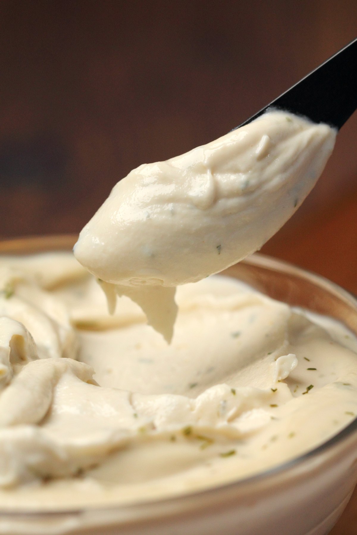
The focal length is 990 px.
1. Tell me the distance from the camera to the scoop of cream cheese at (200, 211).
From the lens, the scoop of cream cheese at (200, 211) is about 22.9 cm away.
